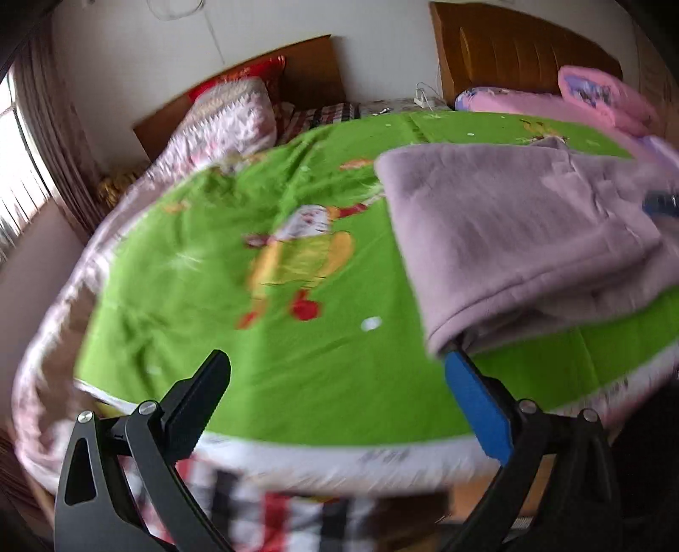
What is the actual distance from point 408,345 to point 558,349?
105 mm

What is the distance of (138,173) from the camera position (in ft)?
4.384

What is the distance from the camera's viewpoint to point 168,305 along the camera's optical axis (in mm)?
235

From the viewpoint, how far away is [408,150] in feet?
0.756

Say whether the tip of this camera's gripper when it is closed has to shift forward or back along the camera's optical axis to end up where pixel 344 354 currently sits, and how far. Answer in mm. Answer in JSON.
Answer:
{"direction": "forward", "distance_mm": 33}

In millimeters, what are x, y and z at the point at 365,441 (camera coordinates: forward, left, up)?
(125, -15, -89)

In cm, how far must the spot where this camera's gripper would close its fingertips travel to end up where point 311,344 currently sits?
4.7

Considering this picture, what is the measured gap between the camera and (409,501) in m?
0.099

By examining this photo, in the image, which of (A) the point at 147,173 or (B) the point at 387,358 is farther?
(A) the point at 147,173

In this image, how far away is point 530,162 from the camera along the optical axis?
7.58 inches

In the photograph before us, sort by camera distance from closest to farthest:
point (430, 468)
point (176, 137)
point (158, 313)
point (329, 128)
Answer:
point (430, 468)
point (158, 313)
point (329, 128)
point (176, 137)

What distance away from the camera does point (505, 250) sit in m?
0.136

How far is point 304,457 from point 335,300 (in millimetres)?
110

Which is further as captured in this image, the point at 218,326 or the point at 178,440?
the point at 218,326

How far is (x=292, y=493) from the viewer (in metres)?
0.114

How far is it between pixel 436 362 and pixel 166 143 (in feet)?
6.739

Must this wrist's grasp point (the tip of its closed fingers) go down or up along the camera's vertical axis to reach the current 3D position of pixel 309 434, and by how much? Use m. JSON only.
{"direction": "down", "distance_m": 0.055}

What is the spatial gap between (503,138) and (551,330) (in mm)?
361

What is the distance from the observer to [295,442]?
0.132 metres

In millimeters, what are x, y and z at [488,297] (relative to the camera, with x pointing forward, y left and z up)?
(119, -77, -9)

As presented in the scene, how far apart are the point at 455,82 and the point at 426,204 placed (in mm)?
1488

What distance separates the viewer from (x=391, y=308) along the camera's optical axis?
17.8 centimetres

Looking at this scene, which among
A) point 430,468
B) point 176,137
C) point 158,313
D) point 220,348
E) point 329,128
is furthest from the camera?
point 176,137

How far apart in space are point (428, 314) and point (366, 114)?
1.329 meters

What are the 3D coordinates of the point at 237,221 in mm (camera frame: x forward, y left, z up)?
(286, 117, 69)

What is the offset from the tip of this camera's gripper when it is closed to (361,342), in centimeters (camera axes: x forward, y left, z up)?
(3.6, -1.5, -0.5)
